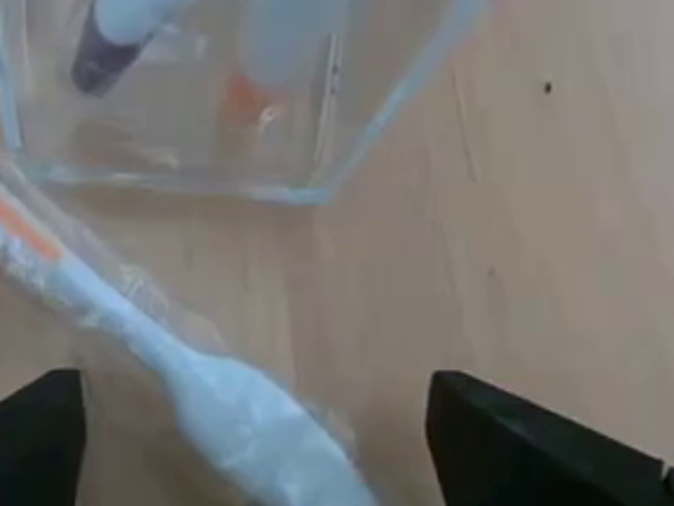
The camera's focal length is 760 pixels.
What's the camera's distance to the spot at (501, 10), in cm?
I'd estimate 14.3 centimetres.
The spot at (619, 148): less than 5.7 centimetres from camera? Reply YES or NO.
NO
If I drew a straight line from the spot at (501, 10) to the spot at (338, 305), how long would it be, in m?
I'd say 0.065 metres.
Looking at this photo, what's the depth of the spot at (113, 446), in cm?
Approximately 9.8 centimetres.
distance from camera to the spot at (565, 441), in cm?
Around 8.6 centimetres.
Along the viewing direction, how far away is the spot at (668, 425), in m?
0.126 metres, roughly.
